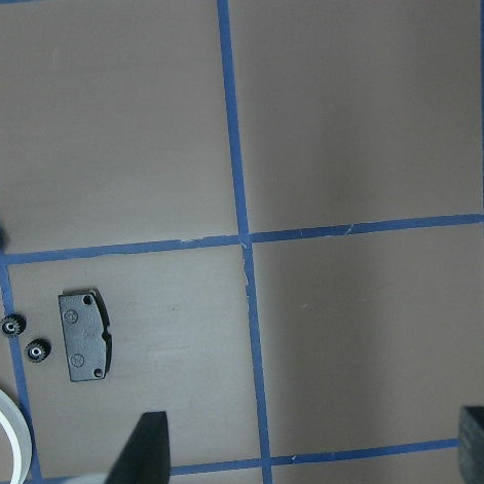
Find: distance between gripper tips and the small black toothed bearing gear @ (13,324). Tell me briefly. The small black toothed bearing gear @ (13,324) is 15.8 inches away.
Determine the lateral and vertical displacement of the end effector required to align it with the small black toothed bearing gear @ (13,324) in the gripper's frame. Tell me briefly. Shift 10.5 inches to the left and 2.0 inches down.
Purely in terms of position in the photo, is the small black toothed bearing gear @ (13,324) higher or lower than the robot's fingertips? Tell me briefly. The small black toothed bearing gear @ (13,324) is higher in the photo.
